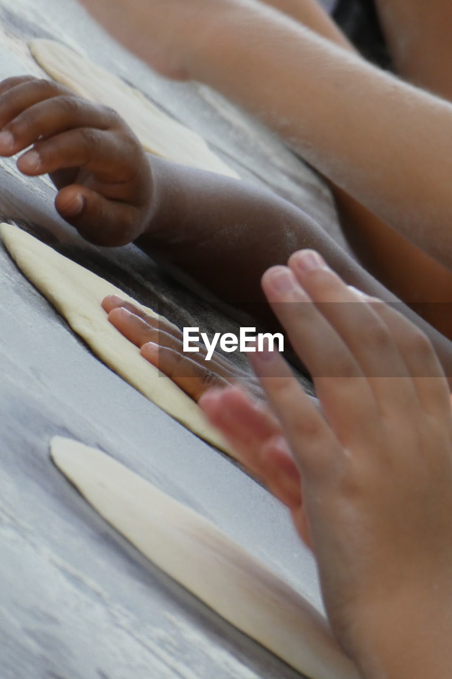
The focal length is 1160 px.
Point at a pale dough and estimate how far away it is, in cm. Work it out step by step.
Location: (126, 107)
Endpoints: (30, 42), (236, 176)
Size in pixels = √((236 - 30)² + (176 - 42)²) = 246 px
Real size ≈ 20.0 cm
Distance = focal length · real size / size in pixels = 1160 · 20.0 / 246 = 94.3 cm
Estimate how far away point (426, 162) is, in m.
0.593
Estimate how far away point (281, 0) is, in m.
1.044
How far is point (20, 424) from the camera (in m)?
0.487
